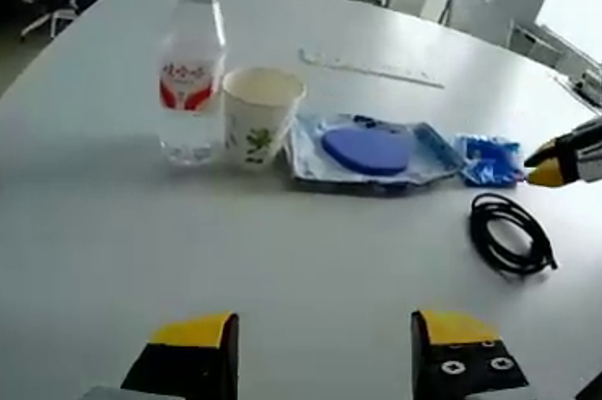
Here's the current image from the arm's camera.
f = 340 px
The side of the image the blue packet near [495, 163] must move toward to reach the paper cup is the left.
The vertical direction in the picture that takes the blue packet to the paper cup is up.
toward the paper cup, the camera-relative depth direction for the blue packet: closer
